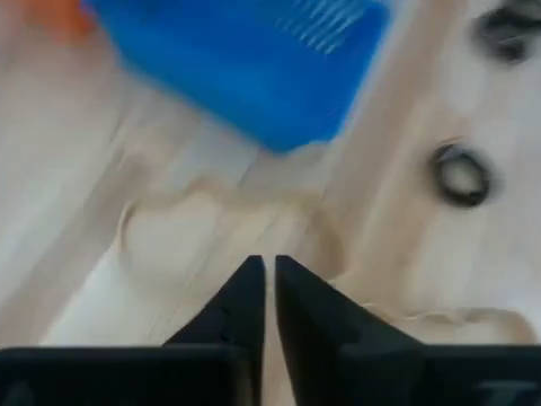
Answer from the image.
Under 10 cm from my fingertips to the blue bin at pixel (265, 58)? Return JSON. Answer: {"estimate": false}
